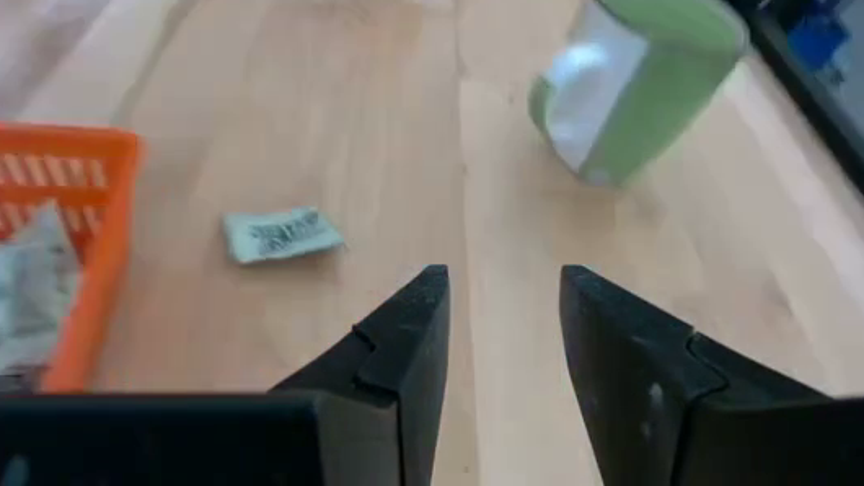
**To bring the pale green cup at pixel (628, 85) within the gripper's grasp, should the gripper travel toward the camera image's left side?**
no

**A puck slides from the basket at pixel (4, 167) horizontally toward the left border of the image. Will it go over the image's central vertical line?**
no

